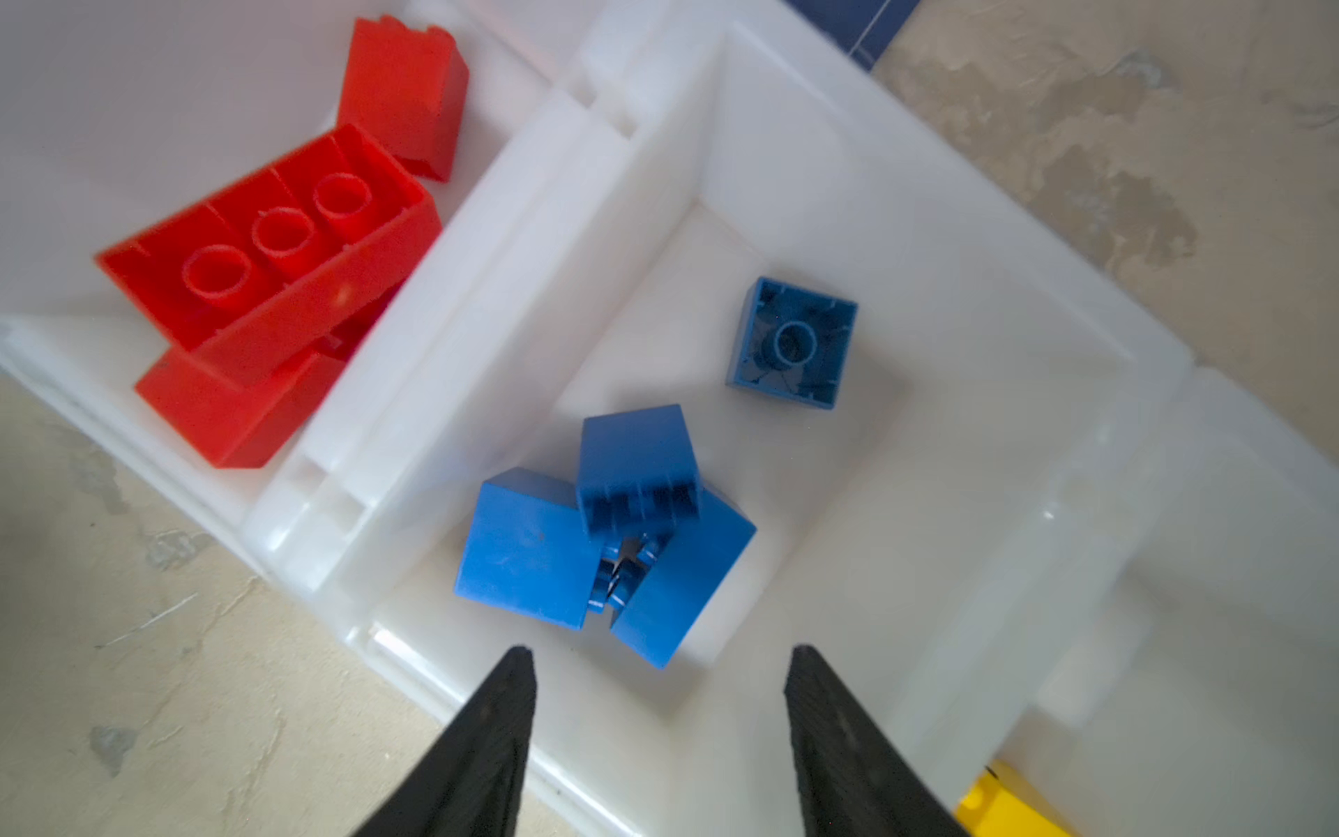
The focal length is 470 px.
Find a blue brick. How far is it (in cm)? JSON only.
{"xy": [639, 483], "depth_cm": 12.5}
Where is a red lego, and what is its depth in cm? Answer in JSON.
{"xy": [406, 77], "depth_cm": 15.3}
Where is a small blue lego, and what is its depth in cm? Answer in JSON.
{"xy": [792, 341], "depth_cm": 15.5}
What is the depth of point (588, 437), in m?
0.149
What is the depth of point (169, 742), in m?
0.171
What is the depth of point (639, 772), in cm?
13.9
